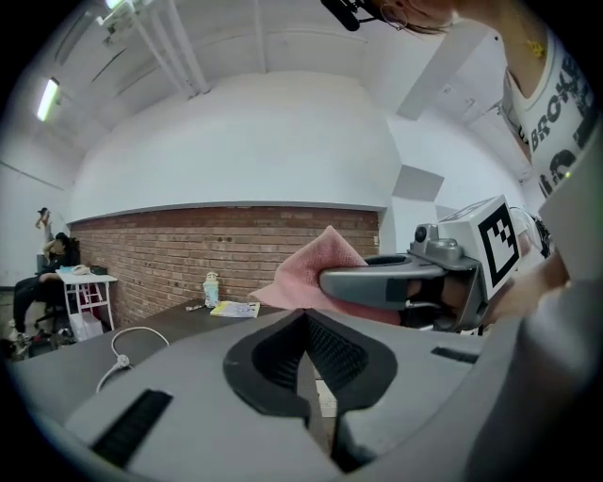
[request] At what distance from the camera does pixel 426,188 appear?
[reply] 77.9 cm.
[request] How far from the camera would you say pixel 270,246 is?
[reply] 94.9 cm.
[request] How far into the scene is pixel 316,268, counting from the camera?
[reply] 13.1 cm.
